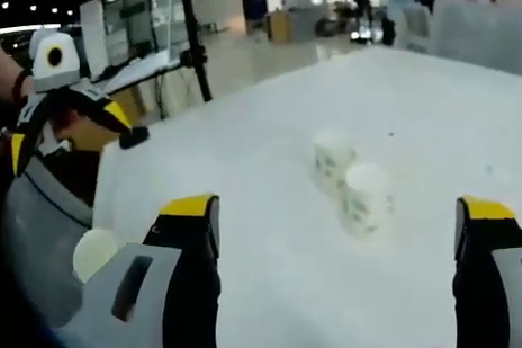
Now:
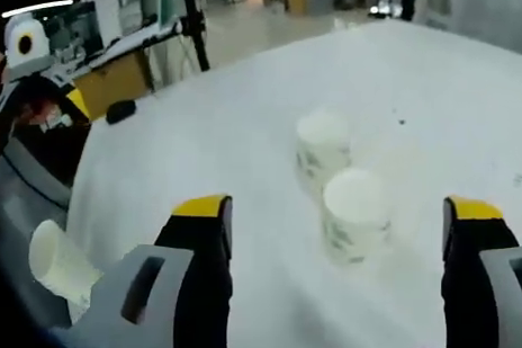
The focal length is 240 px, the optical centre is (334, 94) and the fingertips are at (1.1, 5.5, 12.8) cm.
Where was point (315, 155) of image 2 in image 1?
[331, 157]
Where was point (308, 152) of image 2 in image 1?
[326, 155]
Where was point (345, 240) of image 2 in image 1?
[364, 212]
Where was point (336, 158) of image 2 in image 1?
[347, 158]
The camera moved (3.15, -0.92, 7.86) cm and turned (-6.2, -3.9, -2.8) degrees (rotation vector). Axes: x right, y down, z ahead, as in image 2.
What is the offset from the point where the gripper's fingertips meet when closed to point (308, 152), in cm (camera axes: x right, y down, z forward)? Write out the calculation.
In image 1: (326, 155)
Lens distortion: small
Corrected for the turn = (326, 155) rotated by (6.2, 3.9, 2.8) degrees = (340, 128)
Parallax in x = 340 − 308 = 32 px
Pixels from centre = 340 − 334 = 6 px
Depth = (focal length × move right − pixels from centre × move ahead) ÷ parallax = (240 × 3.15 − 6 × 7.86) ÷ 32 = (756 − 47.16) ÷ 32 = 708.84 ÷ 32 = 22.2 cm
Right of the camera ≈ -2.5 cm
Down from the camera ≈ 5.5 cm
From the fingertips = (right, down, depth) − fingertips = (-2.5, 5.5, 22.2) − (1.1, 5.5, 12.8) = (-3.6, 0.0, 9.4) cm
Would closing now pinch that exact spot? no
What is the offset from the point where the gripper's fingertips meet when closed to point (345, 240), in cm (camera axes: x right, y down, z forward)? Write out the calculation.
In image 1: (364, 212)
Lens distortion: too large to triangulate
Estimated depth ≈ 14.9 cm
Right of the camera ≈ 0.8 cm
Down from the camera ≈ 10.4 cm
From the fingertips = (right, down, depth) − fingertips = (0.8, 10.4, 14.9) − (1.1, 5.5, 12.8) = (-0.3, 4.9, 2.1) cm
Would closing now pinch that exact spot? no
